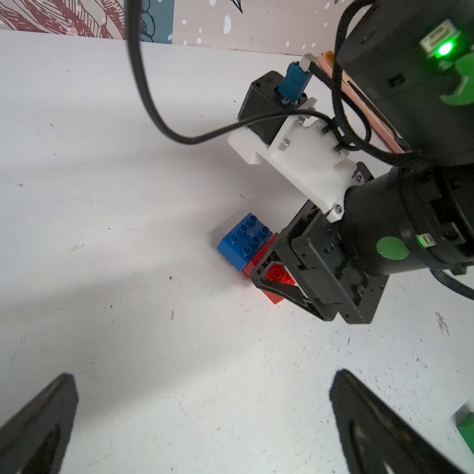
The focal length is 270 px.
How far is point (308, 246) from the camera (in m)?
0.17
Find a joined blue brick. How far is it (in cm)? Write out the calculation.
Position in the image: (241, 244)
Endpoints: (227, 259), (261, 222)
Size in pixels = sqrt((261 - 227)^2 + (259 - 222)^2) = 50 px
True size: about 5.2 cm
Depth = focal length * true size / size in pixels = 270 * 5.2 / 50 = 28.1 cm
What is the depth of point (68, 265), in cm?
24.1
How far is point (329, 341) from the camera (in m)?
0.27
